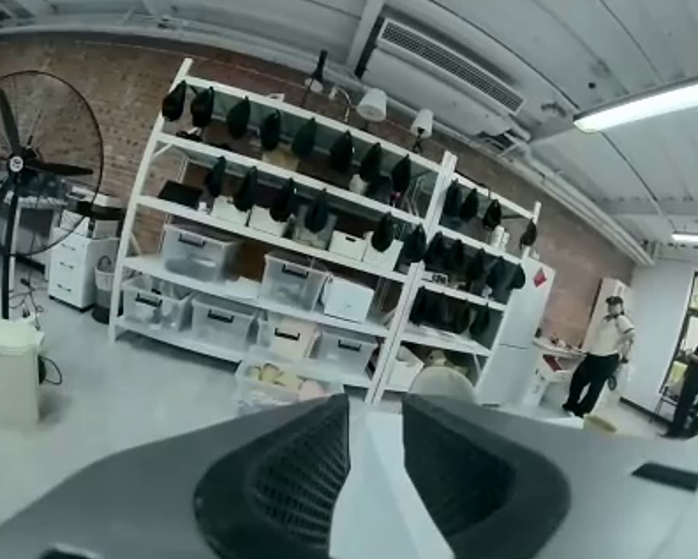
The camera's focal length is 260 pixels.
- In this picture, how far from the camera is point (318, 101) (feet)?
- 7.9 ft
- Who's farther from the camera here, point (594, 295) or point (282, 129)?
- point (594, 295)
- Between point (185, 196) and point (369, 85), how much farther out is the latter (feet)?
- 1.2 ft
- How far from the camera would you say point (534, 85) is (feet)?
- 5.8 ft
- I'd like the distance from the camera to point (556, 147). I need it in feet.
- 8.3 ft
